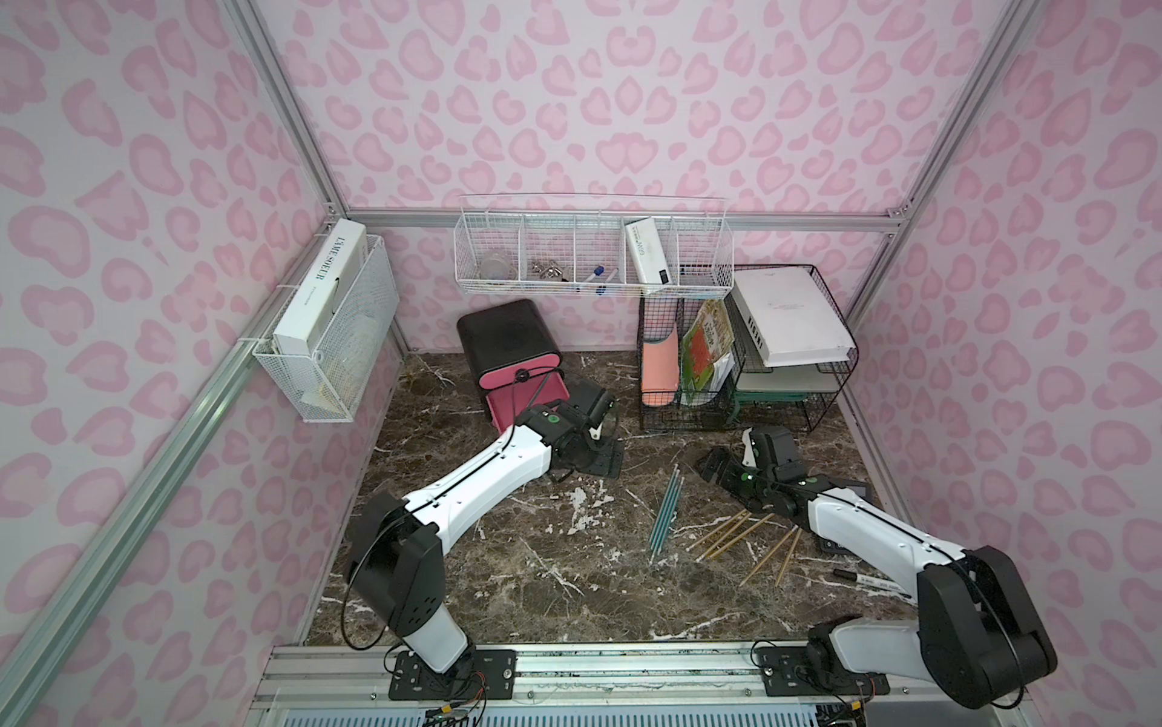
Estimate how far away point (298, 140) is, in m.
0.820
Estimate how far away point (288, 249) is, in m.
0.830
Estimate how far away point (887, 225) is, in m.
0.971
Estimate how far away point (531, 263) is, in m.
1.020
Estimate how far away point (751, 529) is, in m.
0.905
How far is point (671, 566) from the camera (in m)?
0.865
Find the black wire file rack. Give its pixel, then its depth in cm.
(692, 359), 111.0 cm
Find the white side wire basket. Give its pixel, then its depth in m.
(329, 385), 0.738 m
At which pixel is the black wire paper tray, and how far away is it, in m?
(818, 384), 0.923 m
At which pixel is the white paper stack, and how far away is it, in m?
(794, 322), 0.937 m
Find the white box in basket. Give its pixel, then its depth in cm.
(650, 258), 93.5 cm
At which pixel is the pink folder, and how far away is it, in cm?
(660, 361), 119.6 cm
